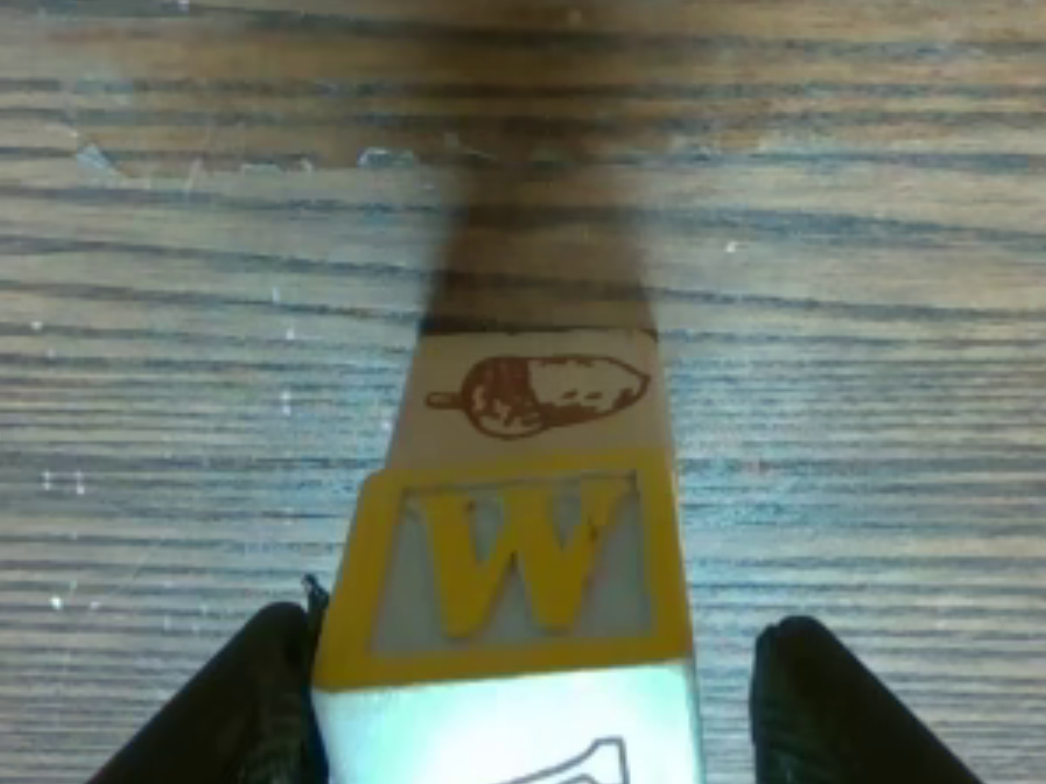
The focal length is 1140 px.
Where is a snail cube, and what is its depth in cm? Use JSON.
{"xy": [505, 677], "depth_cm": 8.2}
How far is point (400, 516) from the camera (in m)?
0.102
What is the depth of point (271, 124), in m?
0.131
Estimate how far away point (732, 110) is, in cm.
13.0
